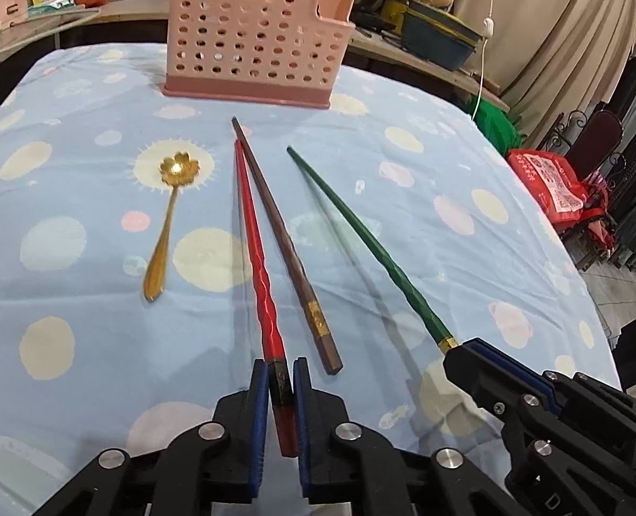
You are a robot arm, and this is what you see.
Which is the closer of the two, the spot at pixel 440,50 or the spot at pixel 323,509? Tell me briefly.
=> The spot at pixel 323,509 is closest.
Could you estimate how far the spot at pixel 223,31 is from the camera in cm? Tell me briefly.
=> Roughly 25.3 centimetres from the viewpoint.
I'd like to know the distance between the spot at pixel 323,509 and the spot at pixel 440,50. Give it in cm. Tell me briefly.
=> Estimated: 91.3 centimetres.
